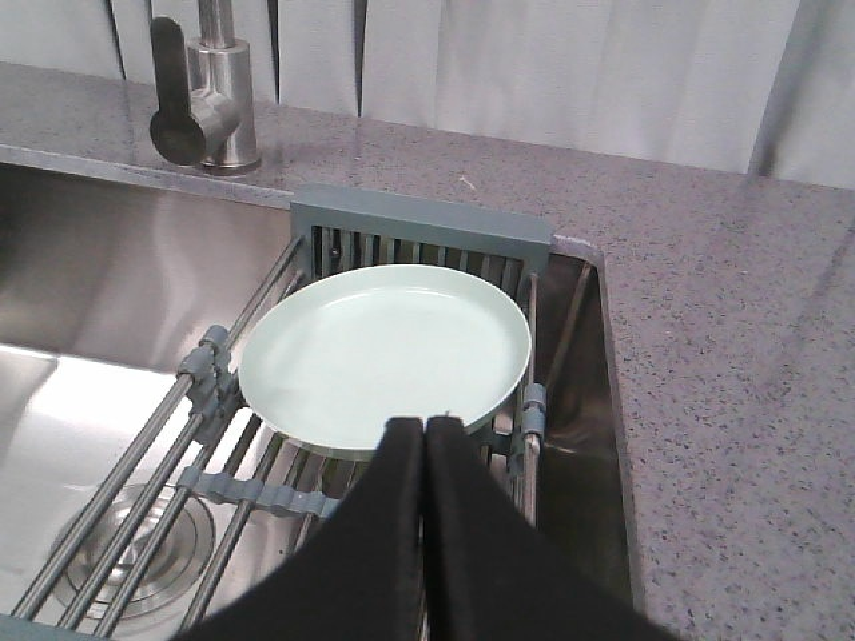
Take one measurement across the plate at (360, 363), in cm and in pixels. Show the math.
Real size ≈ 17.9 cm
Opposite edges: (244, 394), (525, 321)
Size in pixels = √((525 - 244)² + (394 - 321)²) = 290 px
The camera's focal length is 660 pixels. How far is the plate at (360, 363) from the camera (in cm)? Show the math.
Distance = focal length · real size / size in pixels = 660 · 17.9 / 290 = 40.7 cm
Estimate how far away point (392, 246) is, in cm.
49.3
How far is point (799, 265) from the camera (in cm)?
47.4
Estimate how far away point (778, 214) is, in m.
0.540
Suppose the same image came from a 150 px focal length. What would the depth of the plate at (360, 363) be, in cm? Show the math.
Distance = focal length · real size / size in pixels = 150 · 17.9 / 290 = 9.3 cm
